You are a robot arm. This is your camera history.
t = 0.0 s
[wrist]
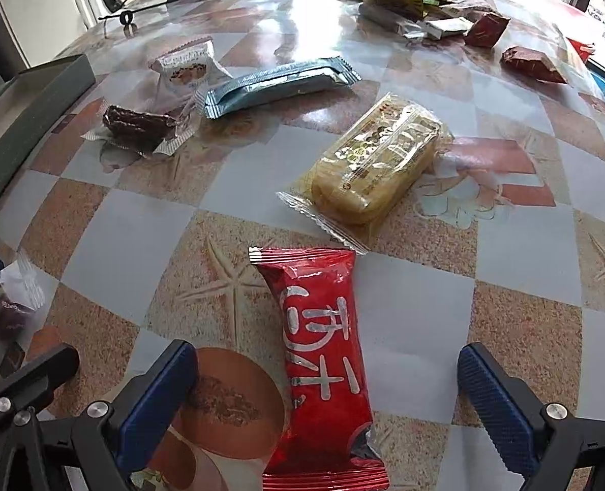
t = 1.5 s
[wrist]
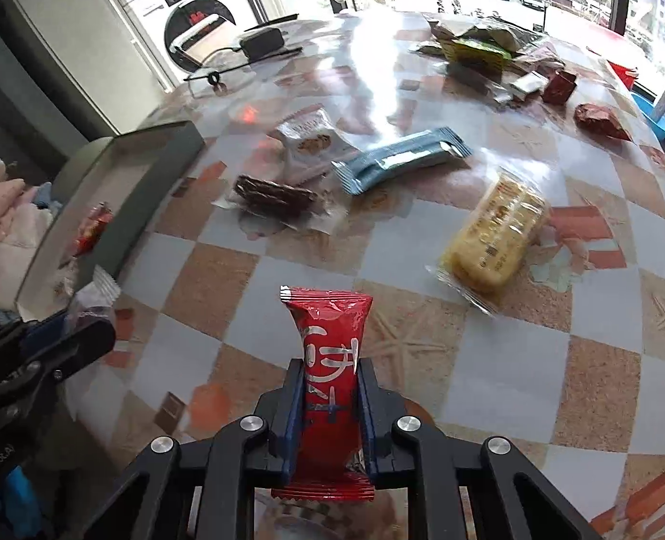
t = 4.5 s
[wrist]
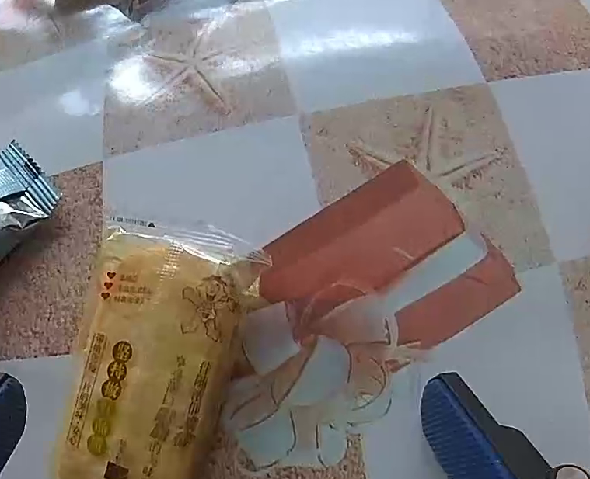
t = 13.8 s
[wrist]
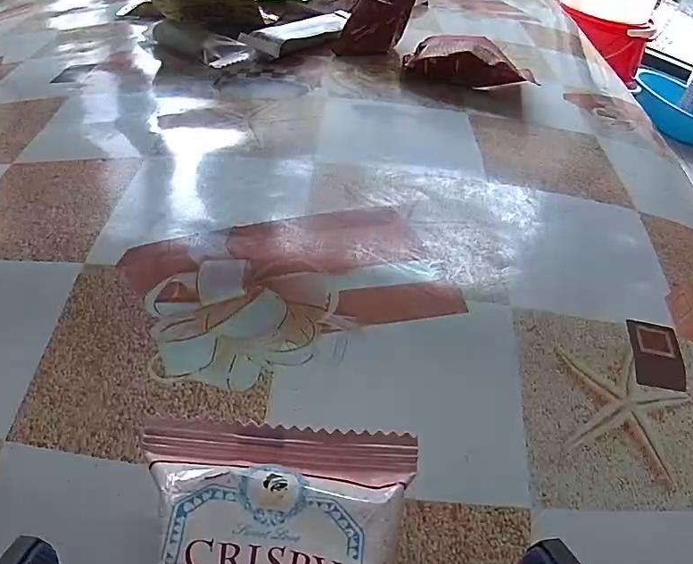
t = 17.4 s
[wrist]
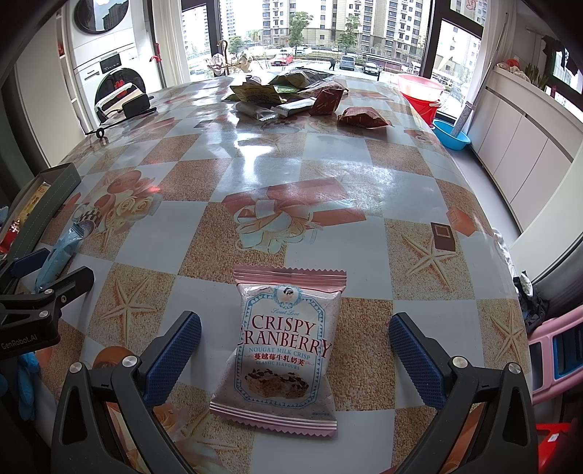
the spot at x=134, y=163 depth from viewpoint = 20.9 centimetres
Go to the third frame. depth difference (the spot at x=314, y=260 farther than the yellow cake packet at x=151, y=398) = 2.4 centimetres
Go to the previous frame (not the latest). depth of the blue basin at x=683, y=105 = 154.7 centimetres
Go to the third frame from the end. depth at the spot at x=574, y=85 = 14.4 centimetres
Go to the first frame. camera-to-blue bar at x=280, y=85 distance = 16.5 centimetres
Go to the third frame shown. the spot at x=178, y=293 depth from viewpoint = 11.4 centimetres
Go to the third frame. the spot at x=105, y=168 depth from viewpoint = 14.7 centimetres
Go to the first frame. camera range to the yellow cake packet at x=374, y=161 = 13.3 centimetres
